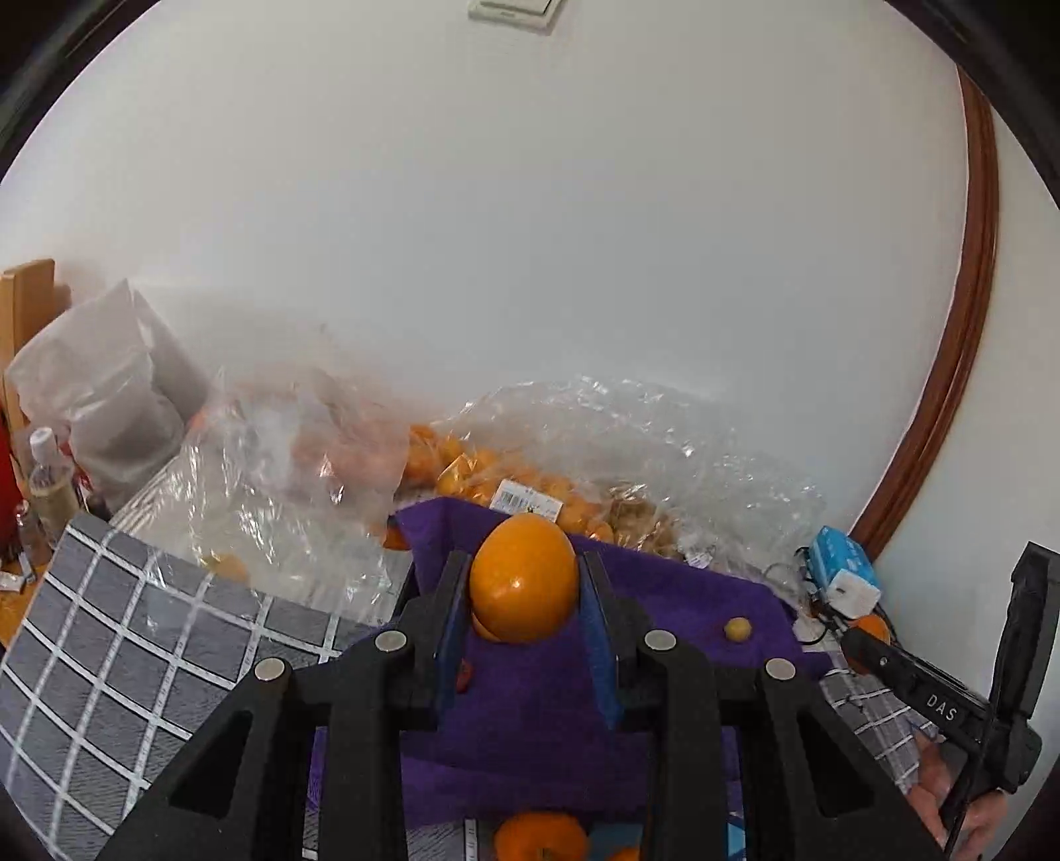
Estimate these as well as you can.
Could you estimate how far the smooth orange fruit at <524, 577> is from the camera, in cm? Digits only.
10
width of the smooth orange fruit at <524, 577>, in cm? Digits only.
3
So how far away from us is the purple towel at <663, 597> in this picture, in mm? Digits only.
323
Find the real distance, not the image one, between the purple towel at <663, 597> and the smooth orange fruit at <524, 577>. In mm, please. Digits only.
268
